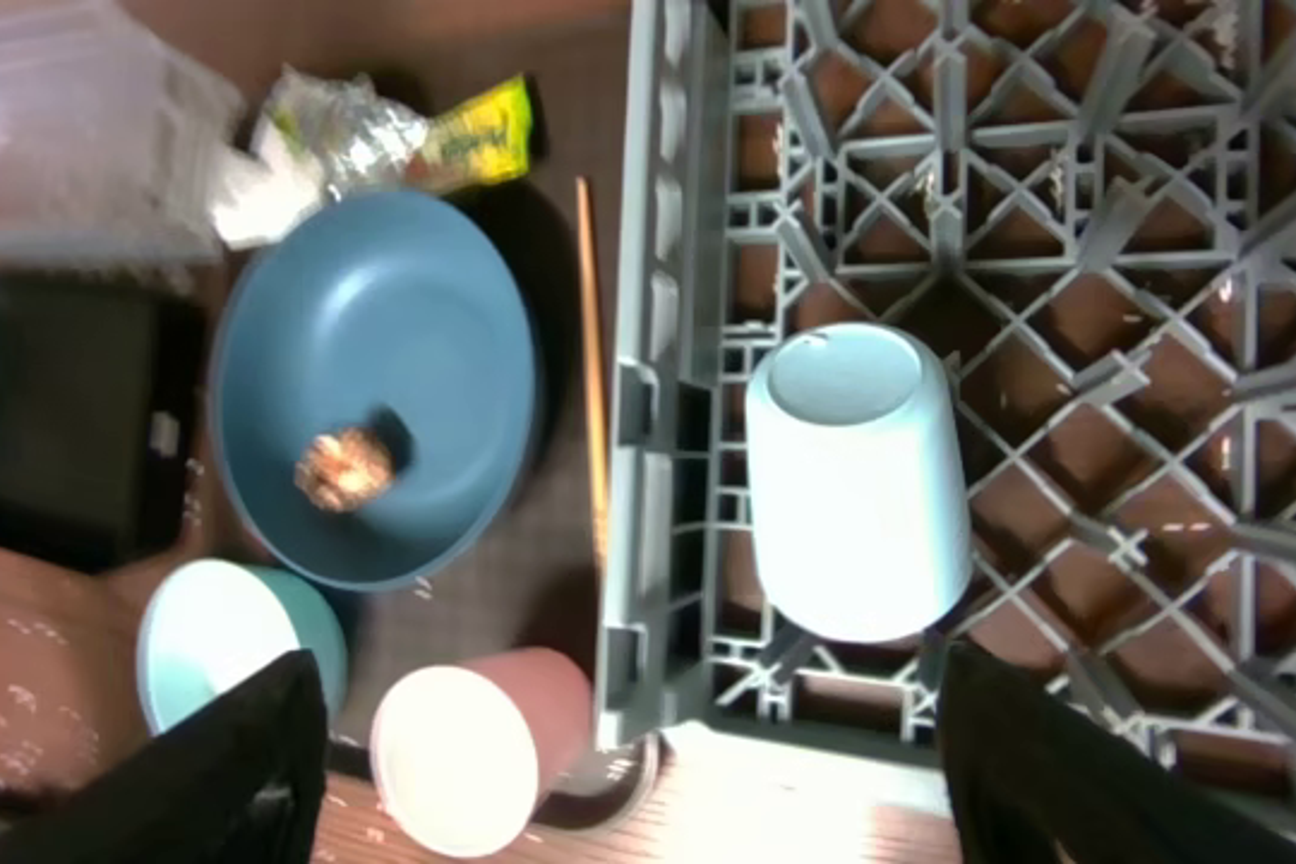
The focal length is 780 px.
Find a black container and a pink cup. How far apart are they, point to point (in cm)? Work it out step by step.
Black container: at (51, 358), depth ~ 55.8 cm
Pink cup: at (483, 721), depth ~ 31.3 cm
Offset across the image ~ 39.9 cm
Depth offset = 55.8 - 31.3 = 24.5 cm
Total distance = sqrt(offset across the image**2 + depth offset**2) = sqrt(39.9**2 + 24.5**2) = 46.8 cm
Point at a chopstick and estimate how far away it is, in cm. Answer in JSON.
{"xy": [594, 368], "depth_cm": 39.2}
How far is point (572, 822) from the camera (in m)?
0.38
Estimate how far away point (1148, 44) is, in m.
0.24
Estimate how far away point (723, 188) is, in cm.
35.5
